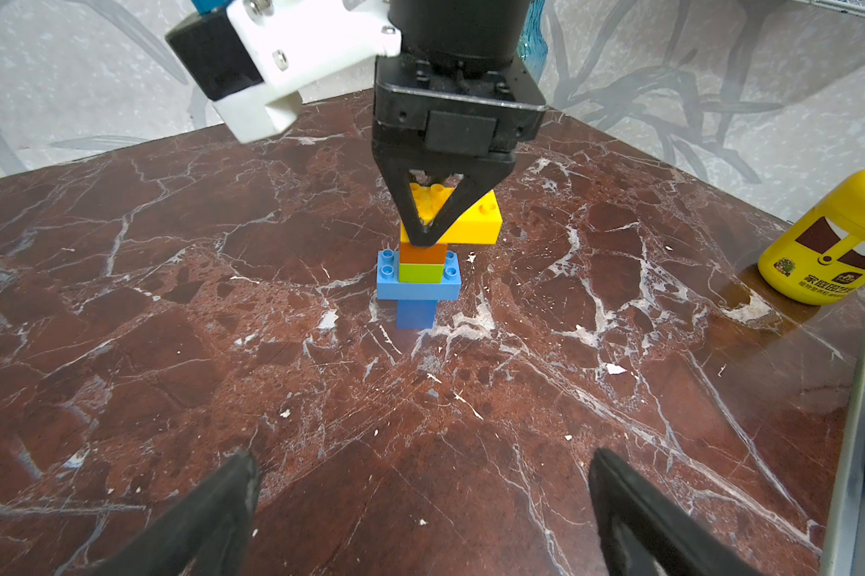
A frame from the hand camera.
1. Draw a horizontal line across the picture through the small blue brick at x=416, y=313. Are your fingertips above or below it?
below
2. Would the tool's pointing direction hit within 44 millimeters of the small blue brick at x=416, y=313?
no
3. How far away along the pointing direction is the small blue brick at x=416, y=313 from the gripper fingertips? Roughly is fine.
7 inches
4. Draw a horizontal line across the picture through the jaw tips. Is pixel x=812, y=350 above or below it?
above
